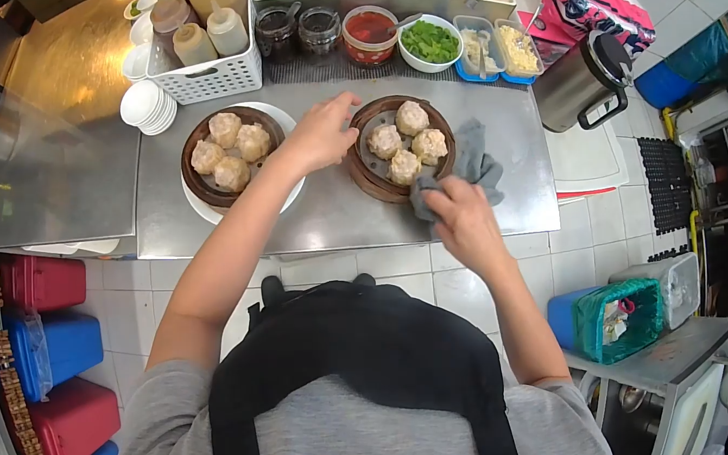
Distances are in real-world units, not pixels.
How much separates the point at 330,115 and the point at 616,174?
2.422 ft

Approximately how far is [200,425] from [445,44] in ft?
1.862

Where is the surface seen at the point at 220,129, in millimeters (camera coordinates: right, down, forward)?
(-188, -129, 398)

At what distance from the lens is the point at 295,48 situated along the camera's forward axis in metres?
0.468

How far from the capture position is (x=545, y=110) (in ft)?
1.973

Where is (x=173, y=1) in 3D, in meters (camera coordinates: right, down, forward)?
(-0.253, -0.305, 0.317)

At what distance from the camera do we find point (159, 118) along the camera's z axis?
42.1cm

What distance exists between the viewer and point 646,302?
39.86 inches

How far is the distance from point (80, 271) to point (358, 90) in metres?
1.494

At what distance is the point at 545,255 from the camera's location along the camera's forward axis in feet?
4.445

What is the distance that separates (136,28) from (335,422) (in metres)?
0.629

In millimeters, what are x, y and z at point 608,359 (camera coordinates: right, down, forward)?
(900, 484, 909)

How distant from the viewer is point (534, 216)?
482mm

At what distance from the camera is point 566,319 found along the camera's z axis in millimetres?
1138

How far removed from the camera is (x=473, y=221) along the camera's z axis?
1.187ft

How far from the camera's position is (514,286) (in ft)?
1.192
